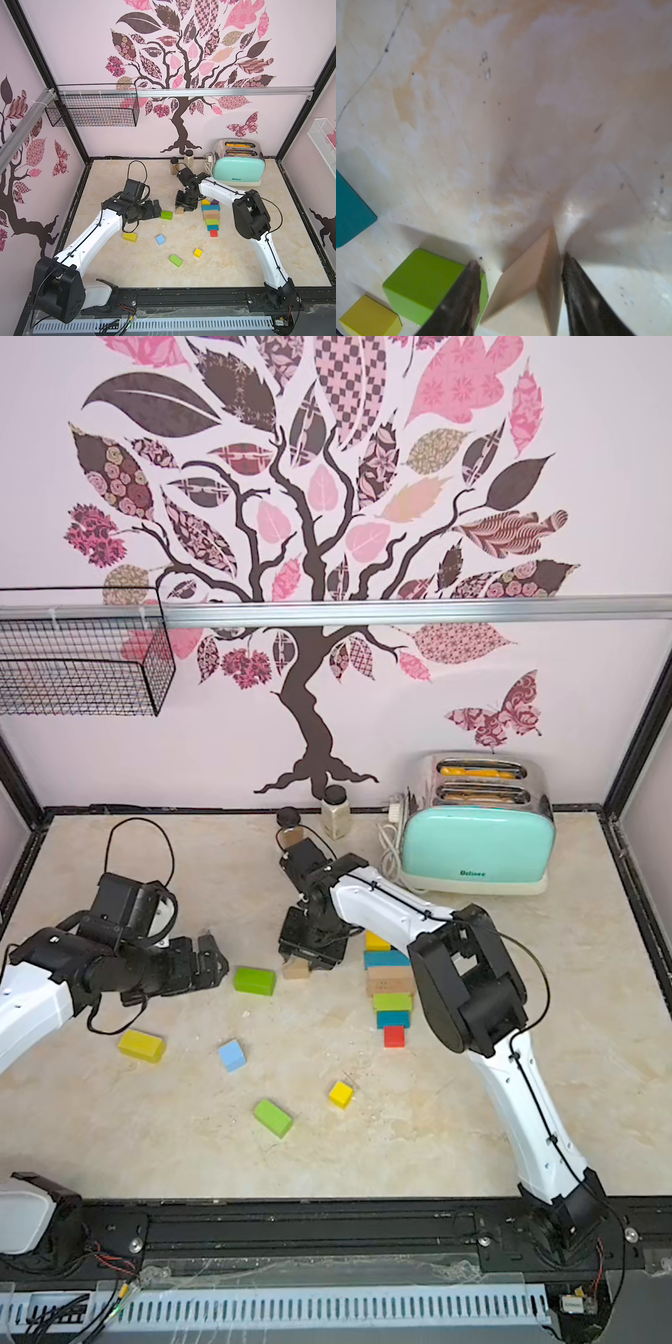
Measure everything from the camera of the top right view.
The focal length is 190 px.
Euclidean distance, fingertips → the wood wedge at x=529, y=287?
18 millimetres
